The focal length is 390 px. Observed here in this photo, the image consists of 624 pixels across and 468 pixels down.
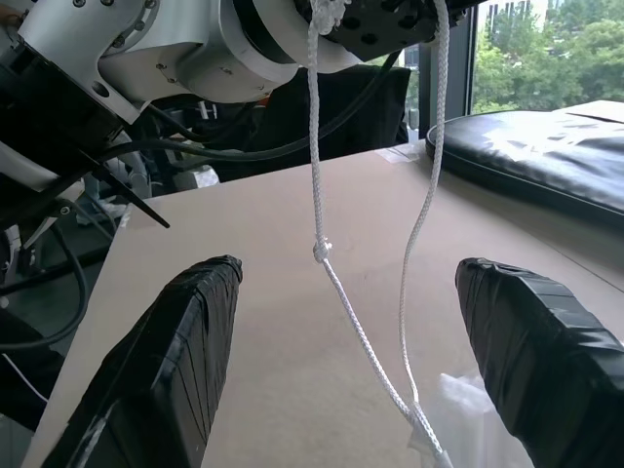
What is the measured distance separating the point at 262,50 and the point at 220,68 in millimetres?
20

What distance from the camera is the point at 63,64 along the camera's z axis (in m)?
0.156

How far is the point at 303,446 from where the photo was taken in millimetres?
191

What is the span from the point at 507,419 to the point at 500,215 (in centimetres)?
32.8

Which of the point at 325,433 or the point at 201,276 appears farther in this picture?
the point at 325,433

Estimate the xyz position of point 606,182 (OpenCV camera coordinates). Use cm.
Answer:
(27.1, -4.8, 34.2)

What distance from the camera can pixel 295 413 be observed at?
208 mm

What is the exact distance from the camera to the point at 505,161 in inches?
16.26

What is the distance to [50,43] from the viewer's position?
154 mm

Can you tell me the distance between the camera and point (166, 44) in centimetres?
15.7

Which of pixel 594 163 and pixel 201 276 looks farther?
pixel 594 163

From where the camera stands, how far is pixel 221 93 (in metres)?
0.176

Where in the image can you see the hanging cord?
[322,252]

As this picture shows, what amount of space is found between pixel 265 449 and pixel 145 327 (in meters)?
0.158

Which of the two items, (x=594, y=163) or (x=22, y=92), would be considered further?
(x=594, y=163)

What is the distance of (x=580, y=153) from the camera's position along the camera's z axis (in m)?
0.406

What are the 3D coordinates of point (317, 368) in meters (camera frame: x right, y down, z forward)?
(0.006, 0.080, 0.232)

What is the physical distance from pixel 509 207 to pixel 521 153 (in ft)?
0.301
